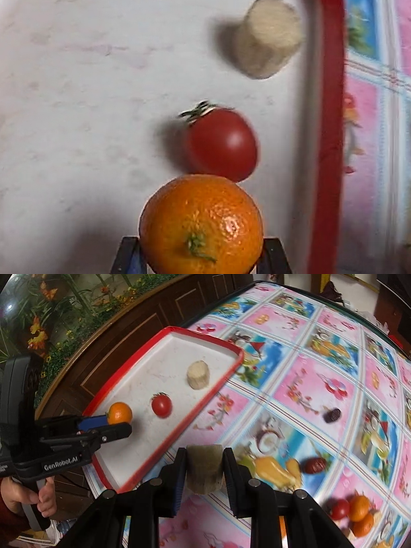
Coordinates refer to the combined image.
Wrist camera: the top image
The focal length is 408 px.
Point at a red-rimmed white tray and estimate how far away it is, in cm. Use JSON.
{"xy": [6, 119], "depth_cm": 17.6}
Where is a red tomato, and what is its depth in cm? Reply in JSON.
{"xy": [219, 142], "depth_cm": 16.9}
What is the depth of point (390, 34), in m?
0.27
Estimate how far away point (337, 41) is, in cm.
22.1
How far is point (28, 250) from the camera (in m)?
0.15
